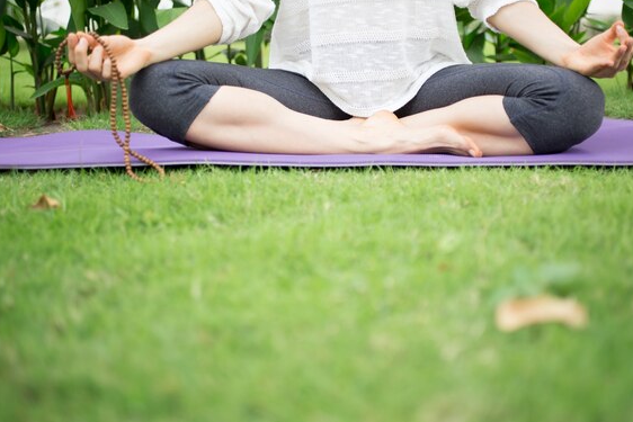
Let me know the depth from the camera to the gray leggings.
5.7 feet
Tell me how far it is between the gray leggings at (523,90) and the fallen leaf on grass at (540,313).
2.3 feet
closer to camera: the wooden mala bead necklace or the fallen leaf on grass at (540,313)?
the fallen leaf on grass
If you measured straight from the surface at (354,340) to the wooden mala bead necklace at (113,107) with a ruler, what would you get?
2.4 feet
